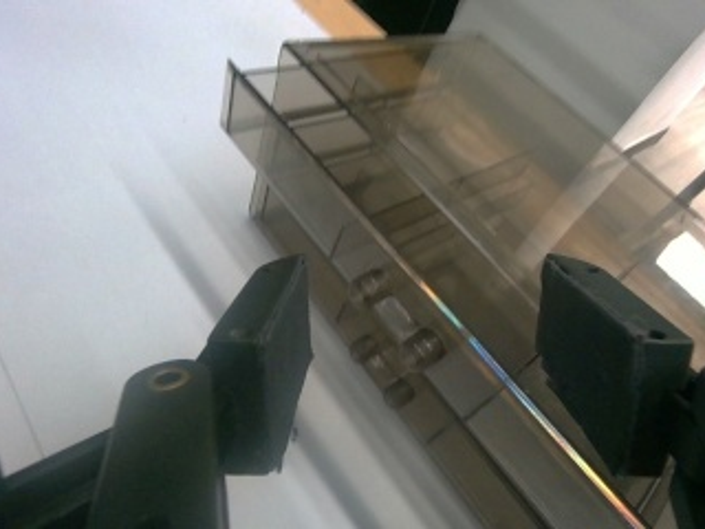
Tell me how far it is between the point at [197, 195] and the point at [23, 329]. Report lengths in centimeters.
10.6 cm
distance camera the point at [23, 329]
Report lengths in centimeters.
20.2 cm
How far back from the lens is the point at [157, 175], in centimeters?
27.1 cm
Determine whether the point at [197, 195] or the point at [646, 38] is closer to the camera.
the point at [197, 195]
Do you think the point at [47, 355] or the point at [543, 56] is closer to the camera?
the point at [47, 355]
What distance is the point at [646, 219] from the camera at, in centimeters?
22.0 cm
